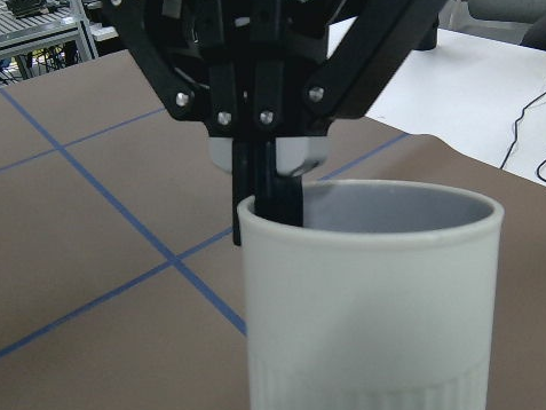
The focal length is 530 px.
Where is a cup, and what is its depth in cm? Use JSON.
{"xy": [370, 299], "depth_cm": 16.6}
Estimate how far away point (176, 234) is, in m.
0.647
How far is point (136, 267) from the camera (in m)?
0.602
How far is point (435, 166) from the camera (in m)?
0.723
